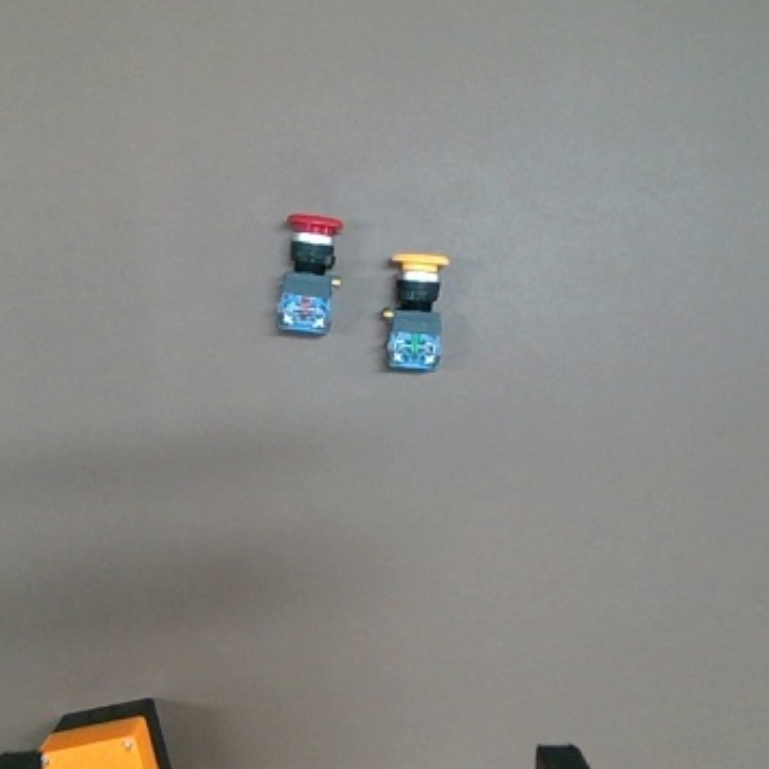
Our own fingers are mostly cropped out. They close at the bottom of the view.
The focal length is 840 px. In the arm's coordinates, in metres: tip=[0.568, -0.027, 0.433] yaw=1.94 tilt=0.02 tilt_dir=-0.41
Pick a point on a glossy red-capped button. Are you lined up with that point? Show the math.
Glossy red-capped button: at (304, 220)
Spot straight below the gripper: (332, 465)
Offset right in the image ~ -0.014 m
Offset up in the image ~ 0.165 m
Image right, in the arm's axes = (cos(yaw), sin(yaw)) = (cos(1.94), sin(1.94)) = (-0.361, 0.933)
Image up, in the arm's axes = (-sin(yaw), cos(yaw)) = (-0.933, -0.361)
Move = offset right * image right + offset up * image up = -0.014 * (-0.361, 0.933) + 0.165 * (-0.933, -0.361) = (-0.149, -0.073) m
New position = tip + move = (0.568, -0.027) + (-0.149, -0.073) = (0.419, -0.100) m
Distance to move = sqrt((-0.149)**2 + (-0.073)**2) = 0.166 m
Lined up (within 0.02 m)? 0.166 >= 0.02, so no
